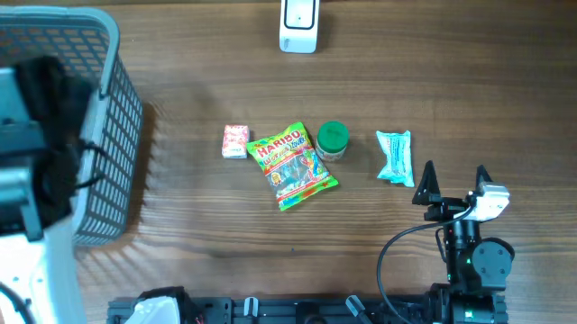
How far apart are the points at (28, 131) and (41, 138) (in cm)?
1.1
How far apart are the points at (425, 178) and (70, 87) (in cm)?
57.2
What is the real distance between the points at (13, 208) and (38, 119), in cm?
8.4
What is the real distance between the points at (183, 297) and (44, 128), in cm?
43.0
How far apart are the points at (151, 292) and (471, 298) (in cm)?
52.7
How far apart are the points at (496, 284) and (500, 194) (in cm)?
18.3
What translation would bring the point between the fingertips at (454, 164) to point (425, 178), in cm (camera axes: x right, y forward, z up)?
-5.5, -0.8, -2.6
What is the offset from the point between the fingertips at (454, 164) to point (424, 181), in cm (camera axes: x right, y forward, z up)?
-5.8, -0.8, -3.0
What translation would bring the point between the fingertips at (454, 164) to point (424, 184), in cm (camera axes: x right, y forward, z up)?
-5.8, -0.8, -3.5
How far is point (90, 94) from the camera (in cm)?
51.4
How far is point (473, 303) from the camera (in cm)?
63.6
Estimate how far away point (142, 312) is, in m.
0.62
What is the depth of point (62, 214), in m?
0.36
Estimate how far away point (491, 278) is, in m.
0.57
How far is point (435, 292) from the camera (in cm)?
71.5
